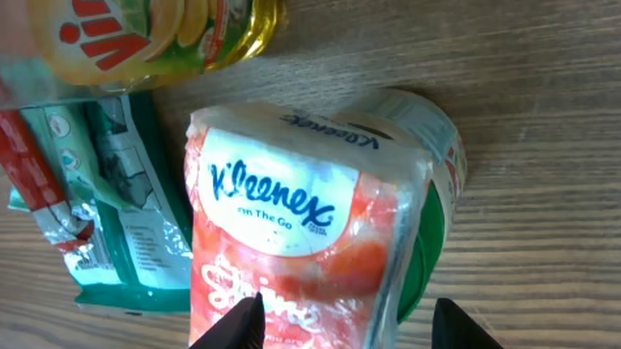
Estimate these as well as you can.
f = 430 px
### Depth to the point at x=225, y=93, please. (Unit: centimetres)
22.4 centimetres, roughly.

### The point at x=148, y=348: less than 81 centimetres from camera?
Yes

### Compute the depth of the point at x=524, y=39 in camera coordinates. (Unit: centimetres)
15.2 centimetres or so.

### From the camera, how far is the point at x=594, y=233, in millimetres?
Its depth is about 167 millimetres.

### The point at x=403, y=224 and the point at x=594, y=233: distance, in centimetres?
~12.9 centimetres

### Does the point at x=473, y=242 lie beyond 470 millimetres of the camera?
No

